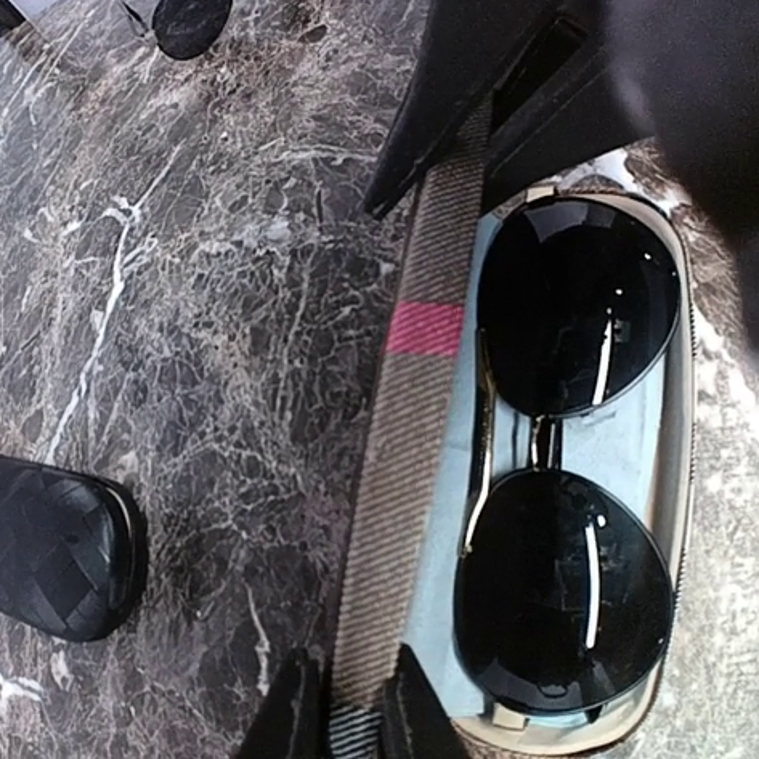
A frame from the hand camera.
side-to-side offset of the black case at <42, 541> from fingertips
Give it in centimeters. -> 10.3cm left
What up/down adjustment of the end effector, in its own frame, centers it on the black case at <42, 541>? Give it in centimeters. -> 3.0cm down
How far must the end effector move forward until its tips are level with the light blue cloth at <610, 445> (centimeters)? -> Roughly 4.6cm
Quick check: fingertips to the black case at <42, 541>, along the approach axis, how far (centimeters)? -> Roughly 6.2cm
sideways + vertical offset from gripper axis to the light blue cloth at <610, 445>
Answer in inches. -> 2.6in right, 0.8in up
